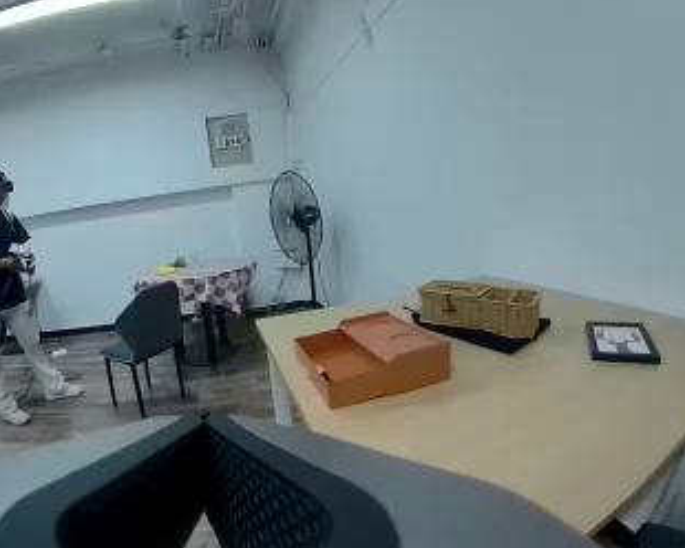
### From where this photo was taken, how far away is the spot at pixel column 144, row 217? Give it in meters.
2.906 m

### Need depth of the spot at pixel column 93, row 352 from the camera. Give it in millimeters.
2379 mm

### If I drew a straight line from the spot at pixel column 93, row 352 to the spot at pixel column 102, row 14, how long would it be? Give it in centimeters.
316.0 cm

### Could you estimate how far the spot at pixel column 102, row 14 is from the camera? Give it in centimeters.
191.1 cm

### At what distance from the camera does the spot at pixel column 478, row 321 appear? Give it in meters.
0.881 m

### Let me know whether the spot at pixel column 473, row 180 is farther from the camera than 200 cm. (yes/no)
no

